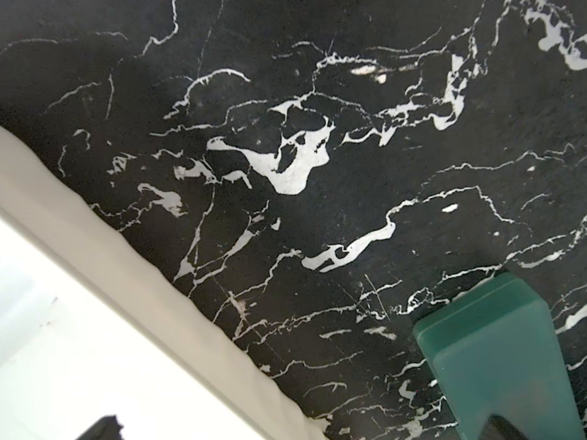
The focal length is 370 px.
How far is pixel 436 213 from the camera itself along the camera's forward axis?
0.20m

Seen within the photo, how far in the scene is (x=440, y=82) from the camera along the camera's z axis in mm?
172

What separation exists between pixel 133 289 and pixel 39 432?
7.8cm

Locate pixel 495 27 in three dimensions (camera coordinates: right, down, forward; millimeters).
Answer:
(92, -81, 167)

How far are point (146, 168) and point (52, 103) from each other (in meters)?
0.04

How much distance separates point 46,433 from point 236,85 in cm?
16.1

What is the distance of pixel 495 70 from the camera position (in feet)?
0.57

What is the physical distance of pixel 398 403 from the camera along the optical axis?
24.0 centimetres

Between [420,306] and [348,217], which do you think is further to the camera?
[420,306]

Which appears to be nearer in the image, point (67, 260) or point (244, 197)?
point (67, 260)

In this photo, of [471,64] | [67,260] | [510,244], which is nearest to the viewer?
[67,260]

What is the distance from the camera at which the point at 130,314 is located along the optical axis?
12.7 cm

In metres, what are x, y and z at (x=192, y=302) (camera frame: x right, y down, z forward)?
(-0.049, 0.038, 0.184)

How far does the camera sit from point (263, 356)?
0.705 feet

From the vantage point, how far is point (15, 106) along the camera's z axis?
0.517 feet

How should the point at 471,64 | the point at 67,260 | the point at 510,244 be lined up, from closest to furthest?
the point at 67,260 → the point at 471,64 → the point at 510,244

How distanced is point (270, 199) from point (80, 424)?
124 mm

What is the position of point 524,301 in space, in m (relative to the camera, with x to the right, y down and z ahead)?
(0.121, 0.040, 0.190)

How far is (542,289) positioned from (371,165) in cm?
13.5

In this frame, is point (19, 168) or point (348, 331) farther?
point (348, 331)

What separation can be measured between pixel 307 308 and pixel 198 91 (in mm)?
118

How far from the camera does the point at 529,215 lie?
202 mm

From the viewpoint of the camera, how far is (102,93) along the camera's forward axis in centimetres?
15.9
